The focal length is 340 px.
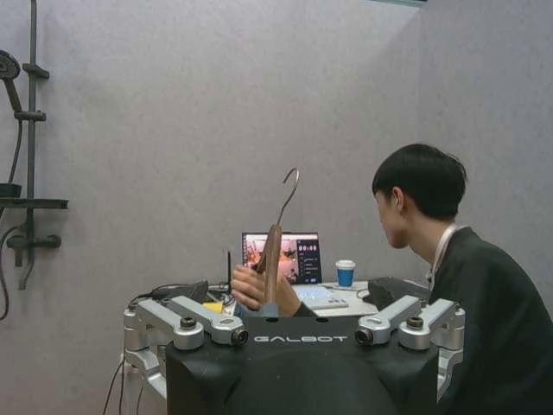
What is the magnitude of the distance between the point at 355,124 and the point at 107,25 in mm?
1232

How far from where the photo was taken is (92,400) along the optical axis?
4.859ft

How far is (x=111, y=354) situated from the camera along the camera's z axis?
1.495m

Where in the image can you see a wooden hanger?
(272,257)

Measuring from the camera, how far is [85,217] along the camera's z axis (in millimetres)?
1475

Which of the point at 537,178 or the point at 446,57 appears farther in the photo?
the point at 446,57

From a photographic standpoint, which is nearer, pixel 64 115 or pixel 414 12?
pixel 64 115

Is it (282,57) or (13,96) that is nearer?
(13,96)

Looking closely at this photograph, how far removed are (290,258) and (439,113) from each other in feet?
3.252

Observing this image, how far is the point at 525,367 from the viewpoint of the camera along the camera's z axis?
598 millimetres

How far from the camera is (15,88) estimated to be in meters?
1.332

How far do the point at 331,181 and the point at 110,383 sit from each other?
1.375 meters

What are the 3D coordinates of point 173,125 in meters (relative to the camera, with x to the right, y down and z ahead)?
(-0.455, -0.383, 1.541)

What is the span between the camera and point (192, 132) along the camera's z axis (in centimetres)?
155.7

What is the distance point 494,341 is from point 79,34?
181.9 cm

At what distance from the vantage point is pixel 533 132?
1.140 metres

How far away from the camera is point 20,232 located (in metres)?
1.402

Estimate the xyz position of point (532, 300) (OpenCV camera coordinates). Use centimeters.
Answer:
(47.2, 16.5, 61.1)
